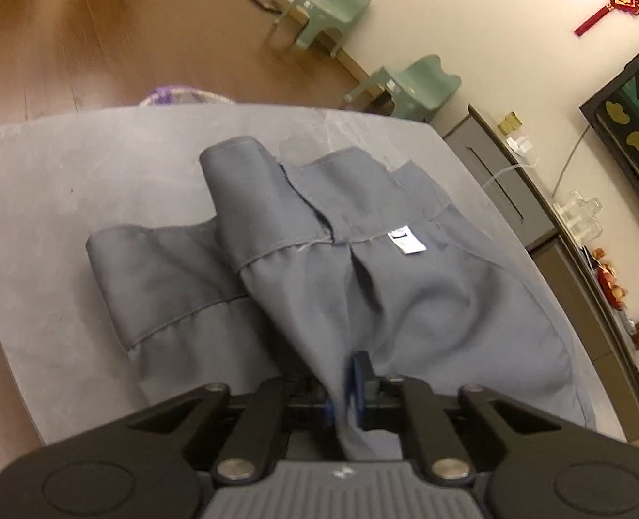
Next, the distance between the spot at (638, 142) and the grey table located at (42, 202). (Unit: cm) 198.9 cm
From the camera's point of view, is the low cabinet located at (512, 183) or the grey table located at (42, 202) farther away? the low cabinet
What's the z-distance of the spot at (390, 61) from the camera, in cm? 194.1 cm
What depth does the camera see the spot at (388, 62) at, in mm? 1948 mm
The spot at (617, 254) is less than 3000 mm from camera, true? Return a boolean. true
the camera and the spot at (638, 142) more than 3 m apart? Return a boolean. false
